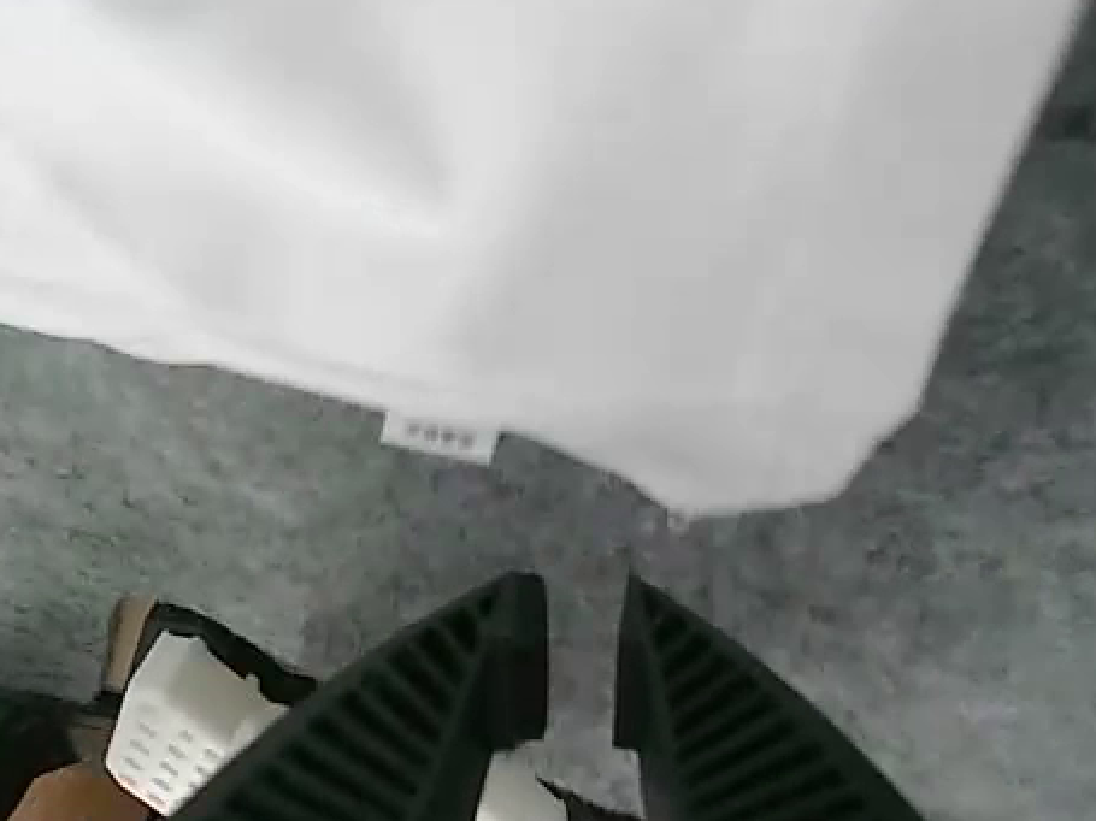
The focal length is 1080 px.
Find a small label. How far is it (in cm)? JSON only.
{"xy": [439, 436], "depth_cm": 16.7}
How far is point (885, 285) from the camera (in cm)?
12.9
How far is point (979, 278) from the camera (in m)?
0.125
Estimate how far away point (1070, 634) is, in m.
0.165
